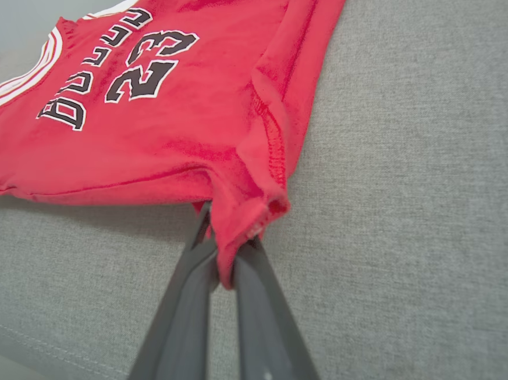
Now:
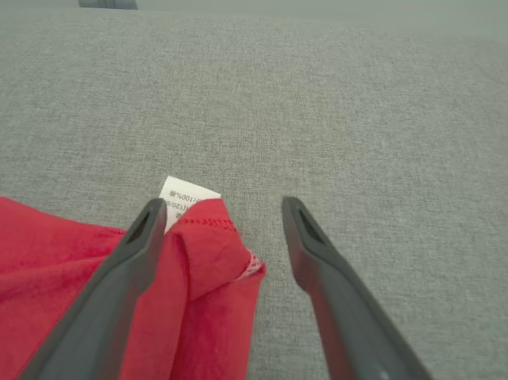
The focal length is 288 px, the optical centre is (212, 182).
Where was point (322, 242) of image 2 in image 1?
on the gripper
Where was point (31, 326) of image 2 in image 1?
[246, 63]
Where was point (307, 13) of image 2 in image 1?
out of view
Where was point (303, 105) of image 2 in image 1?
out of view
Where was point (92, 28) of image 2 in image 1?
out of view
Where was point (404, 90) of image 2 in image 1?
out of view
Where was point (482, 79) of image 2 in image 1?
out of view
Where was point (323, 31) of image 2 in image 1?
out of view
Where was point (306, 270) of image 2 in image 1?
on the gripper
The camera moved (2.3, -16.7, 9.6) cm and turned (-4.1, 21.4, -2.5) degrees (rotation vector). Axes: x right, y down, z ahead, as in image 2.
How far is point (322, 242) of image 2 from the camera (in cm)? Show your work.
In image 1: it moves with the camera, so can't triangulate
Depth by eye ≈ 8.7 cm
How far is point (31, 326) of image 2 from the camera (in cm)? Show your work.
In image 1: (246, 63)
Lens distortion: small
Without the rotation = (246, 63) rotated by (4.1, -21.4, 2.5) degrees = (142, 34)
Shift in y = 34 − 326 = -292 px
Pixels from centre = 34 − 182 = -148 px
Depth = (focal length × move down − pixels from centre × move ahead) ÷ shift = (288 × (-16.7) − (-148) × 9.6) ÷ (-292) = (-4809.6 − (-1420.8)) ÷ (-292) = -3388.8 ÷ (-292) = 11.6 cm
